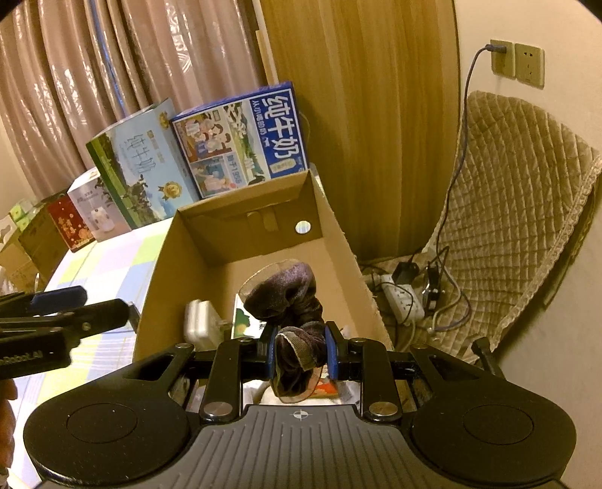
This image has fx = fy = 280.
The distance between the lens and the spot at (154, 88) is 1.14m.
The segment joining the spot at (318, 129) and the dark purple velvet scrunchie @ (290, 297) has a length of 0.64m.
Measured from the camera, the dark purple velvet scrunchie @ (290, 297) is 0.13m away.
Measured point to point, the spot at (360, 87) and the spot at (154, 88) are 1.18m apart.
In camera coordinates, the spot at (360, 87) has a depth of 0.60m.
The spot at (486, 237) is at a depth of 0.59m.
